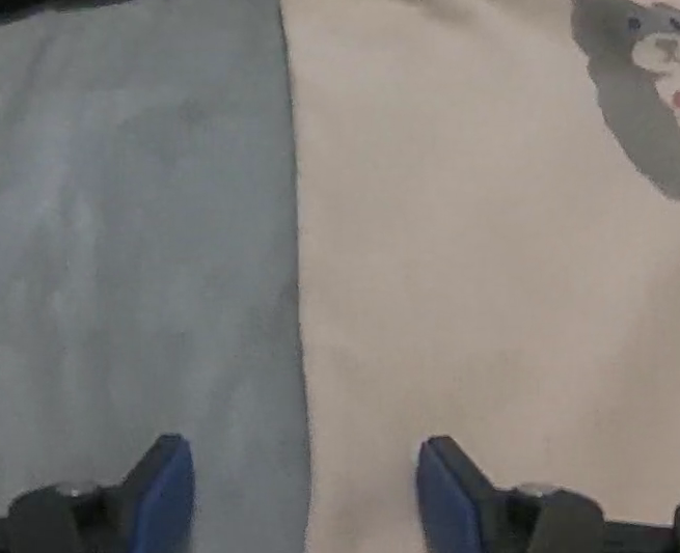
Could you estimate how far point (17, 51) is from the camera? 23.2 centimeters from the camera.
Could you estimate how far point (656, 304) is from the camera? 19.6 centimeters from the camera.
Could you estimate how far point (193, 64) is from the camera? 23.7 centimeters from the camera.
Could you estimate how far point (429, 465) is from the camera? 14.1 centimeters from the camera.
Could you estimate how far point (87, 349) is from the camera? 17.3 centimeters from the camera.
